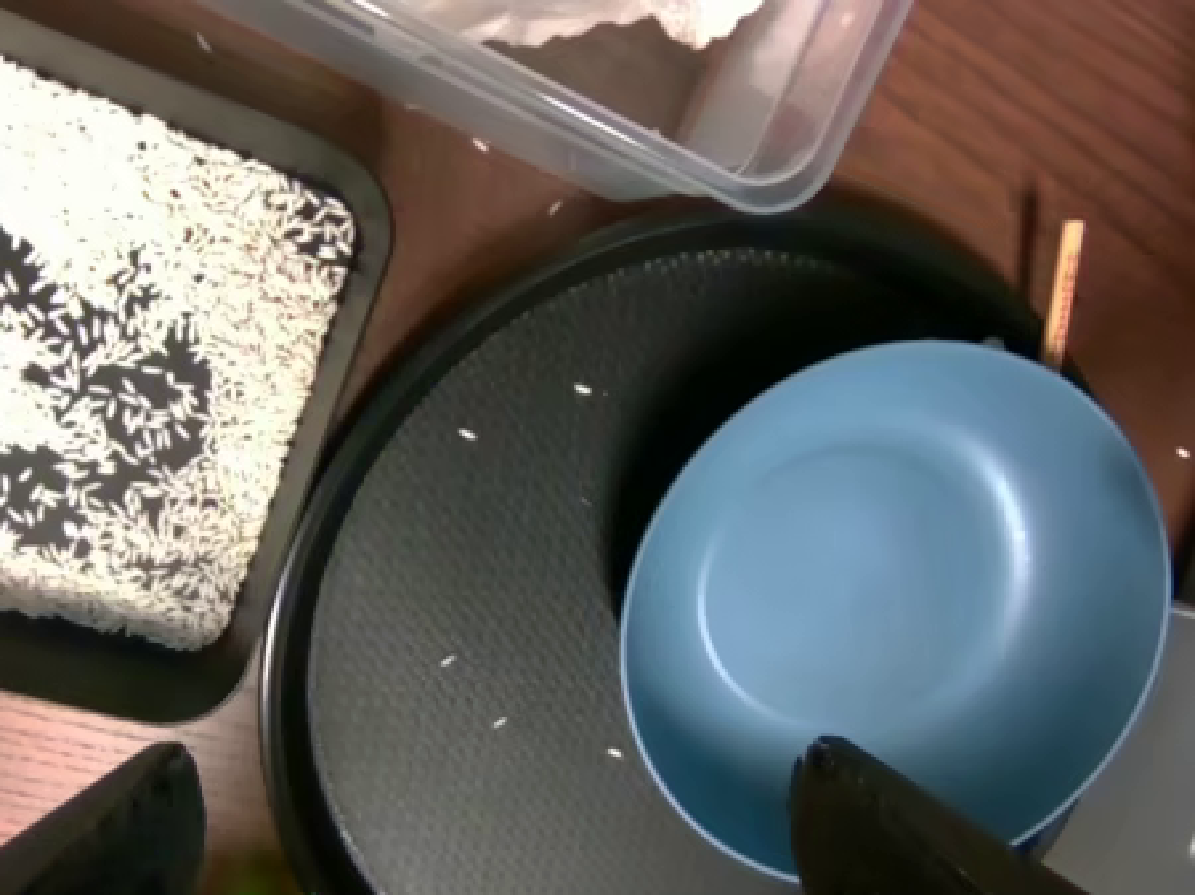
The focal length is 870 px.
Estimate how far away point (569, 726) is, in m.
0.338
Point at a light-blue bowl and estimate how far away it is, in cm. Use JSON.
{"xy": [898, 593], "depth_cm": 35.1}
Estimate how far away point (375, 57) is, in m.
0.268
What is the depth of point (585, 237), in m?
0.296
